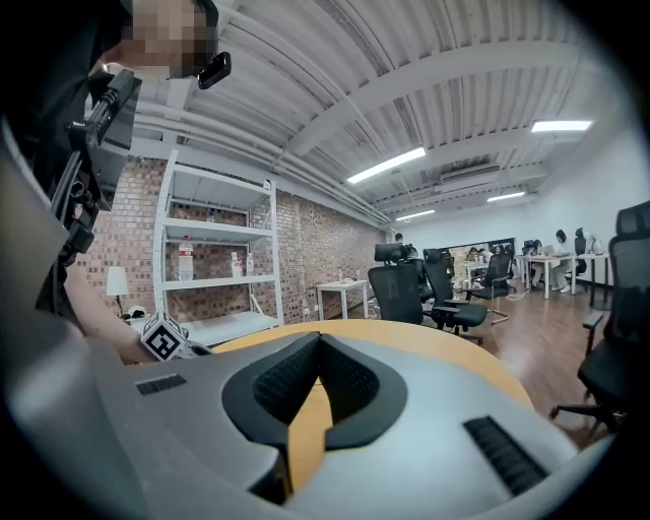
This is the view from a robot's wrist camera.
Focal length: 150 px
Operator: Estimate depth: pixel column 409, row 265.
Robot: About 1.3 m
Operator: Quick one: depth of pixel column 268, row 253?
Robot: About 2.0 m
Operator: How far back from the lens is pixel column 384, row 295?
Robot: About 1.2 m
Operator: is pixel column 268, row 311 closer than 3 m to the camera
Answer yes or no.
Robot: Yes
